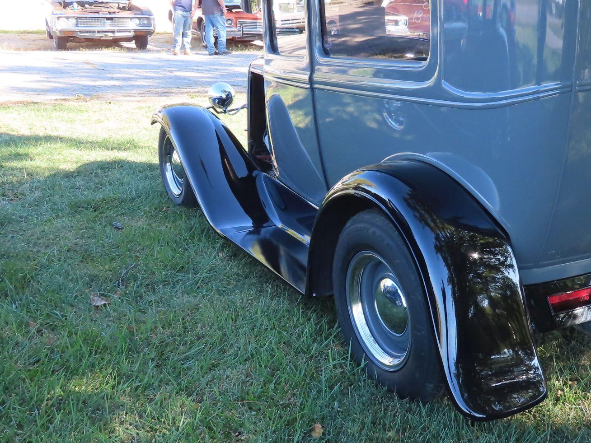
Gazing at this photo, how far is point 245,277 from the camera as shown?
378cm

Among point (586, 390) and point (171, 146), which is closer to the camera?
point (586, 390)

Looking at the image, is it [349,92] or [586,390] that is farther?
[349,92]

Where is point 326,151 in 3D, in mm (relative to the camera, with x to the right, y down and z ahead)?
(169, -370, 3510)

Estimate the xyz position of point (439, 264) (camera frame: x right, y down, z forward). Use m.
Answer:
(0.50, 0.15, 2.31)

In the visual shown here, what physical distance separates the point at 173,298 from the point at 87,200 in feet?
5.81

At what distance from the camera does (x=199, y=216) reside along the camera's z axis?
4.66m

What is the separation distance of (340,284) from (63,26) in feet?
46.6

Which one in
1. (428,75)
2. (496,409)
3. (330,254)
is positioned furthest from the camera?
(330,254)

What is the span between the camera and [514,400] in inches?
86.1

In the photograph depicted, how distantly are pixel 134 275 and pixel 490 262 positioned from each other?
2187 mm

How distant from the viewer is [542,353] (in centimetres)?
291

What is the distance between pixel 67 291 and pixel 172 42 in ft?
51.2

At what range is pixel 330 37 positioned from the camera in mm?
3331

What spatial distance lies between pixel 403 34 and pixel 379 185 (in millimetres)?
704

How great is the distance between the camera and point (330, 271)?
3155 mm

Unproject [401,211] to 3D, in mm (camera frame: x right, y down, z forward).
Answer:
(389, -38, 2436)

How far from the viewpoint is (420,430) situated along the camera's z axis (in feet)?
7.98

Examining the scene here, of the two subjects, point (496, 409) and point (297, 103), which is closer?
point (496, 409)

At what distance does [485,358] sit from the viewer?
2.23 meters

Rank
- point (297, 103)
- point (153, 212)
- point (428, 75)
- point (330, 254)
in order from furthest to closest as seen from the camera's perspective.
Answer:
point (153, 212)
point (297, 103)
point (330, 254)
point (428, 75)

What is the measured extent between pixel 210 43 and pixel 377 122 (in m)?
12.9

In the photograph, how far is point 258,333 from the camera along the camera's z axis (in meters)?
3.18
